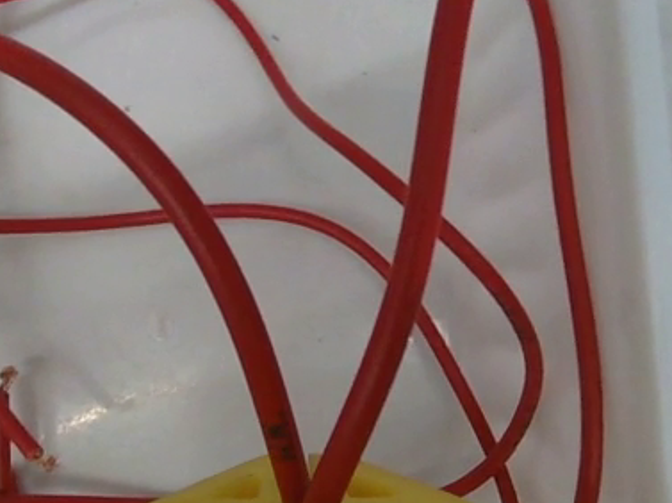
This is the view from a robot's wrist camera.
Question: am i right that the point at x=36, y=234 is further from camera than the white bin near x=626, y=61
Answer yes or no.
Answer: Yes

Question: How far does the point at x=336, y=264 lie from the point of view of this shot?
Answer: Approximately 15.5 centimeters

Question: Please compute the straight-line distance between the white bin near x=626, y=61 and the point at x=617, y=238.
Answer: Approximately 2.4 centimeters

